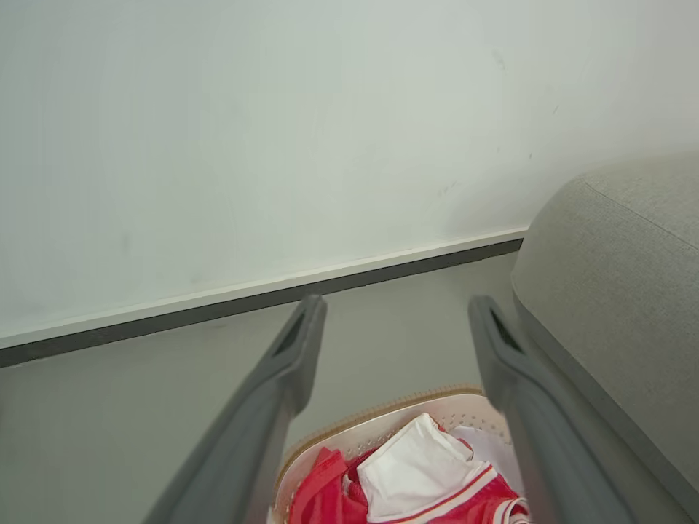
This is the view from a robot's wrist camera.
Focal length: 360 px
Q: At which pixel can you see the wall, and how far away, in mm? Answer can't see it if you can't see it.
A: (215, 145), 541 millimetres
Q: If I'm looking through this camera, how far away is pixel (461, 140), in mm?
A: 648
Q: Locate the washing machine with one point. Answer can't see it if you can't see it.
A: can't see it
